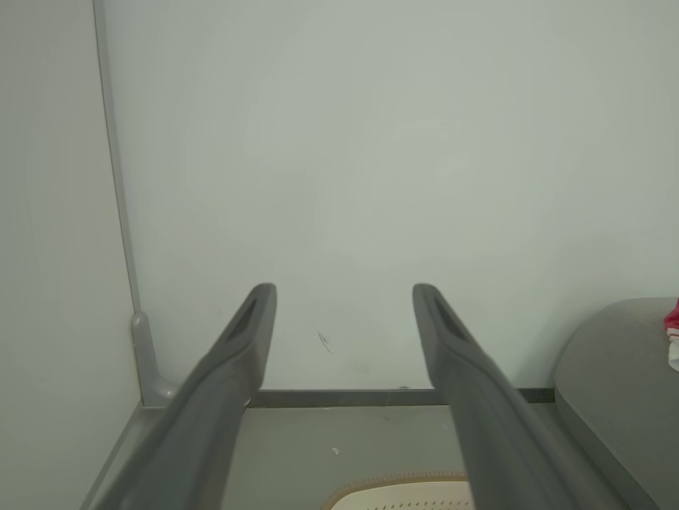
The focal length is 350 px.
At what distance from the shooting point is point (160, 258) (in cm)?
61.0

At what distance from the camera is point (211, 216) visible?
1.942 feet

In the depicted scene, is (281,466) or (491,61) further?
(281,466)

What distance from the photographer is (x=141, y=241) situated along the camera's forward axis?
1.953 feet

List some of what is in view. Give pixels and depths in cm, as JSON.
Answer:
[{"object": "sofa", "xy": [641, 396], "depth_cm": 54.5}]

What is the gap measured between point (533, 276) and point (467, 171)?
0.272 metres

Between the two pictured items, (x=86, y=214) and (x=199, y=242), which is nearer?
(x=86, y=214)

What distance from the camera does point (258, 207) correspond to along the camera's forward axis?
1.948 ft

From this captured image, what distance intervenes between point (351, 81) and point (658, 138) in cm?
56.5

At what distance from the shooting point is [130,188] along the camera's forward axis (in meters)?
0.561

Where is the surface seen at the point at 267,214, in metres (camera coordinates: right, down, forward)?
(-0.122, -0.068, 0.600)

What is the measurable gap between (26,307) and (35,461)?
18.0cm

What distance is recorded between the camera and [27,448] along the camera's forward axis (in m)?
0.377

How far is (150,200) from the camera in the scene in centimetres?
57.2

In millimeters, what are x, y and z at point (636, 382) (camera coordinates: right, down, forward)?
(500, 215, 557)

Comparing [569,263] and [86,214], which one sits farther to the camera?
[569,263]

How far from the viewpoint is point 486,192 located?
61.4 cm

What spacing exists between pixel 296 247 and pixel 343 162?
0.172 m
